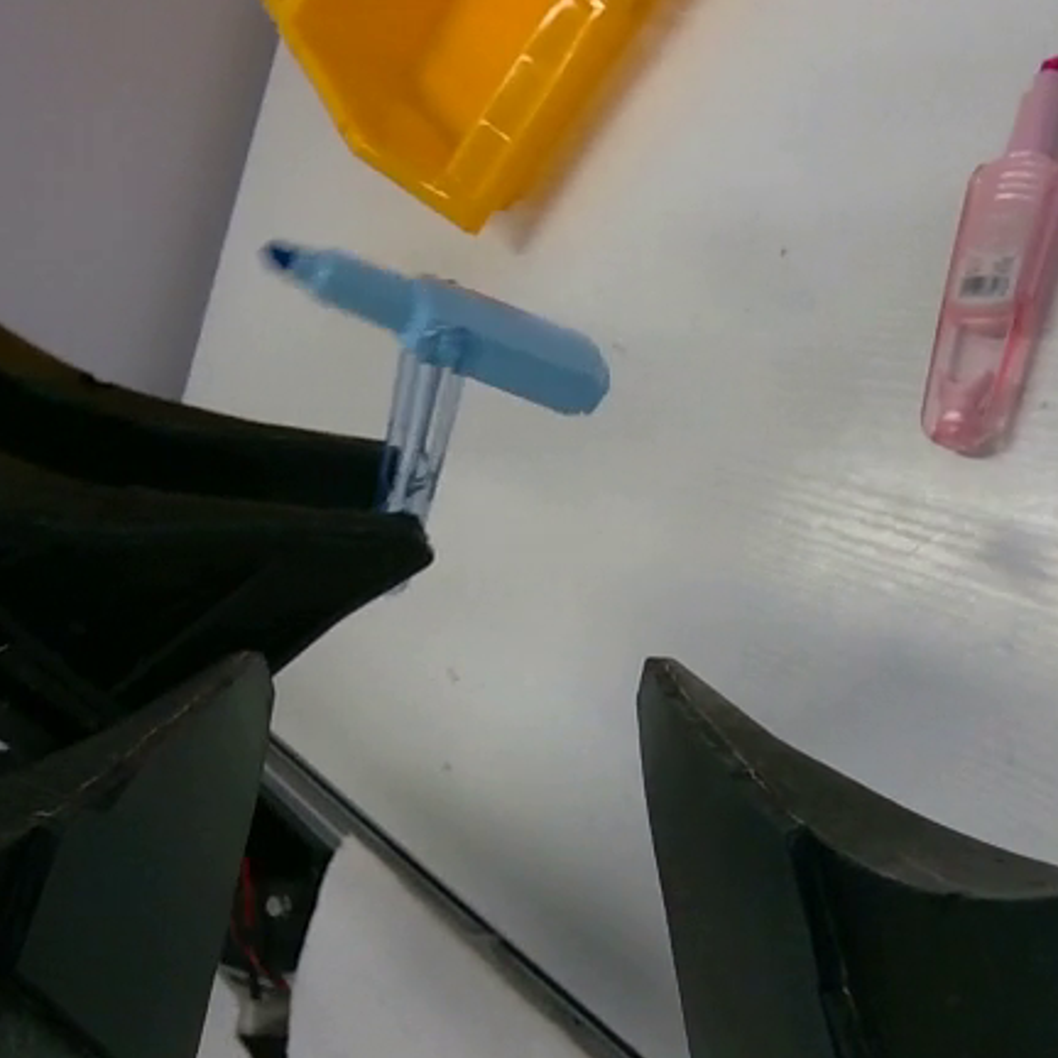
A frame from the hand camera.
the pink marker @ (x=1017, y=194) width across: 2.6 centimeters
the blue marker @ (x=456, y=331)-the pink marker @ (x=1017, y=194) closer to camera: The blue marker
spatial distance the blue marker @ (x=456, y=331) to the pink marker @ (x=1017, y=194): 17.9 centimeters
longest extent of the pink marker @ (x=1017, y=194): 11.6 centimeters
